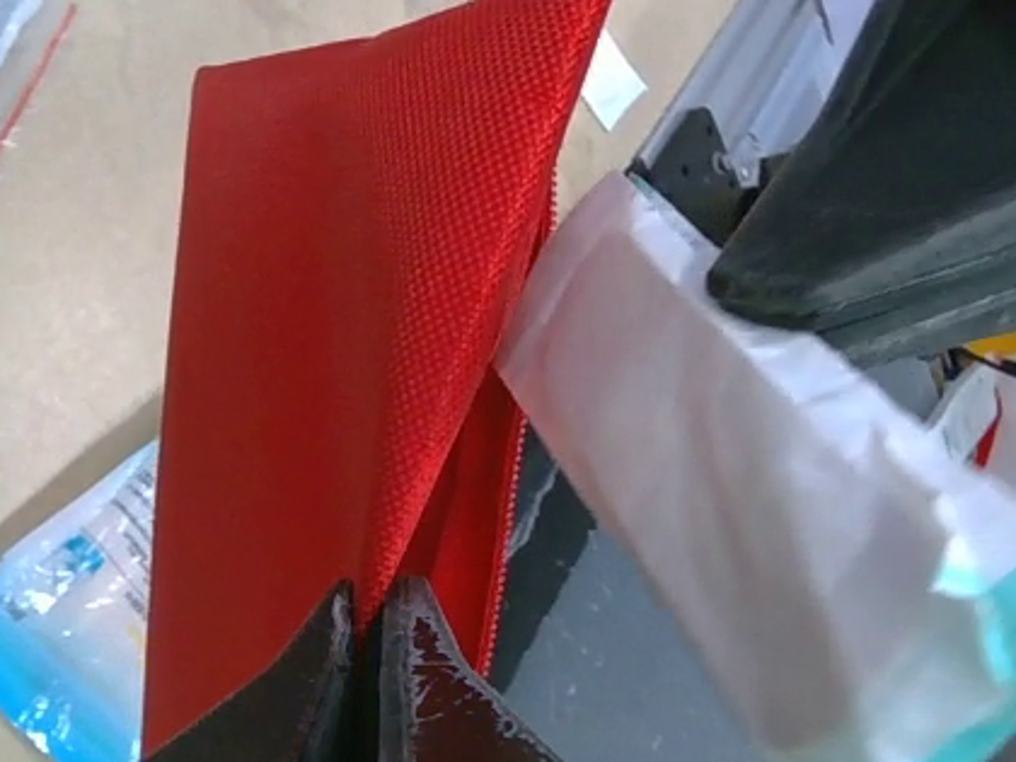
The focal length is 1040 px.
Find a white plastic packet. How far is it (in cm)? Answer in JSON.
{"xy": [881, 596], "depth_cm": 7.8}
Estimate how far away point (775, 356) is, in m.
0.098
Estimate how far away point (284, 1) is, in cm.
40.1
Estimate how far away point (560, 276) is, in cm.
12.7
